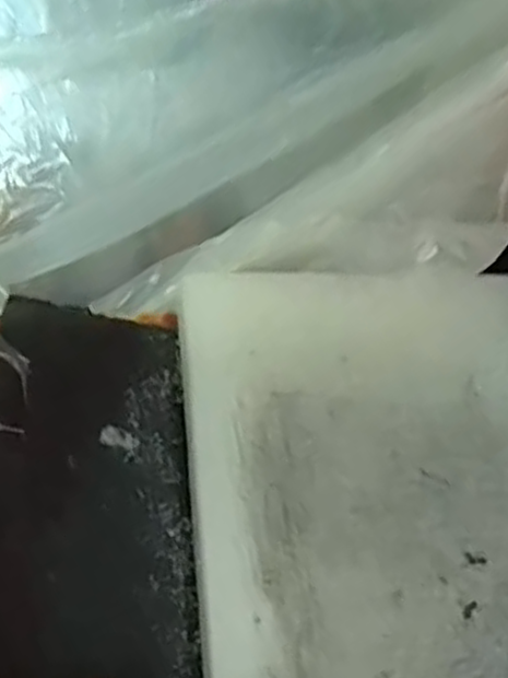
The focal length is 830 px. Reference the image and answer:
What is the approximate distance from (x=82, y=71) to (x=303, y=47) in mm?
206

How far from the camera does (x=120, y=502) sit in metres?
0.487

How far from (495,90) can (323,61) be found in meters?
0.131

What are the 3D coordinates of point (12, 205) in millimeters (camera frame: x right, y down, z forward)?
(-223, -122, 763)

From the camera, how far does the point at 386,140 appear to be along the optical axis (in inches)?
21.20

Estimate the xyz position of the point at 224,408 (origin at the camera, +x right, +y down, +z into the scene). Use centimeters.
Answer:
(-1.9, 4.3, 50.8)

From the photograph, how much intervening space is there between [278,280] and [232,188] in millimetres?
111

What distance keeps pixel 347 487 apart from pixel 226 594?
99 mm

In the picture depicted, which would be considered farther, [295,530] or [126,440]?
[126,440]

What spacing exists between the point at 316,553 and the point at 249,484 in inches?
2.12

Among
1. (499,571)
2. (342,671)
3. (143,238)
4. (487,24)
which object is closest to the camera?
(342,671)

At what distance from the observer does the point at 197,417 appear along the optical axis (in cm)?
50.5

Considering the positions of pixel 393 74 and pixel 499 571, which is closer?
pixel 499 571

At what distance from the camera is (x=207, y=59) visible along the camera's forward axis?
2.134 ft

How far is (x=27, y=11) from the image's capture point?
1.233m

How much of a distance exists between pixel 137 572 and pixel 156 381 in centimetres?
13.2

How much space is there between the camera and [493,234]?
0.528 m

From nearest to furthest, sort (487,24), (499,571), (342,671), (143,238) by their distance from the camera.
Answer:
(342,671), (499,571), (487,24), (143,238)

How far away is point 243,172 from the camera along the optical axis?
631 millimetres

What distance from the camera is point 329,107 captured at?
0.597m

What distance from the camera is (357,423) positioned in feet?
1.668

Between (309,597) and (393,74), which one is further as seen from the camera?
(393,74)

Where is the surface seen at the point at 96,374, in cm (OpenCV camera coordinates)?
(-10.1, 2.3, 52.4)
